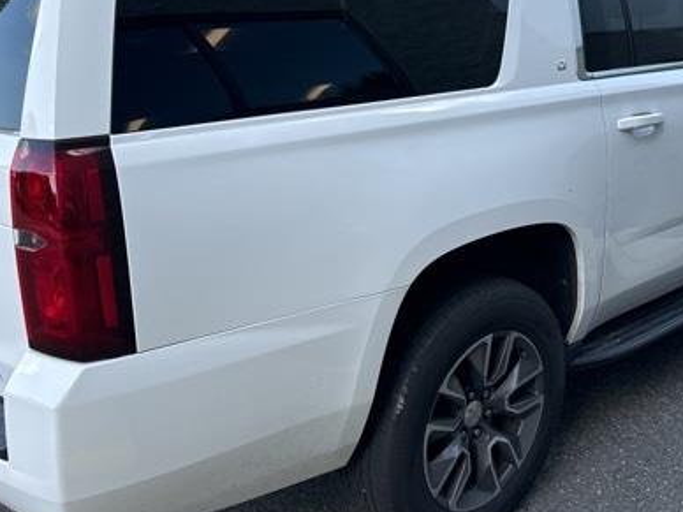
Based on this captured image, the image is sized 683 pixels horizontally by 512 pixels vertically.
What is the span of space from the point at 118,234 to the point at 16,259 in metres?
0.24

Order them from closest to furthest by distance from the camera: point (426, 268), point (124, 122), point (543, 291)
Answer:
1. point (124, 122)
2. point (426, 268)
3. point (543, 291)

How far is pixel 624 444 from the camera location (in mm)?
3122

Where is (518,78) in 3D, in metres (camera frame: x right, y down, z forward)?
(0.53, -0.53, 2.45)

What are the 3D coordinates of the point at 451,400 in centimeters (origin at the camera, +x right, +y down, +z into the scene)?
(33, 43, 247)

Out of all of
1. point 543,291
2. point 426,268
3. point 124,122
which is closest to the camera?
point 124,122

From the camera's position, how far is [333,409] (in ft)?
6.93

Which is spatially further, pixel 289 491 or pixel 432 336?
pixel 289 491

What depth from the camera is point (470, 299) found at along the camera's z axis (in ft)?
7.84

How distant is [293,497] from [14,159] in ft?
5.41

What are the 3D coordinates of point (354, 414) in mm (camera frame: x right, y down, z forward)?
(35, 410, 2172)

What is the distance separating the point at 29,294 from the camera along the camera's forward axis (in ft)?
5.72

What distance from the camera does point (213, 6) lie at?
1834 millimetres

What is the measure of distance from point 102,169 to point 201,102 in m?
0.28

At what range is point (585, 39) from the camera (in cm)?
266

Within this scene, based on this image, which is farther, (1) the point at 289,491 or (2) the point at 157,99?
(1) the point at 289,491

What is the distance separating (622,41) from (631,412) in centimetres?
148

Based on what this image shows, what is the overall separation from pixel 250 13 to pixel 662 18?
6.16ft

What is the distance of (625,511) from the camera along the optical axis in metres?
2.74

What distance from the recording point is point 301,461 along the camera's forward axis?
7.02ft

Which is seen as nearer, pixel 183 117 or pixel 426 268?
pixel 183 117

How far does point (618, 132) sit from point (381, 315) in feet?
3.78

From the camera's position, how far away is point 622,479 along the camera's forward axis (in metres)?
2.91
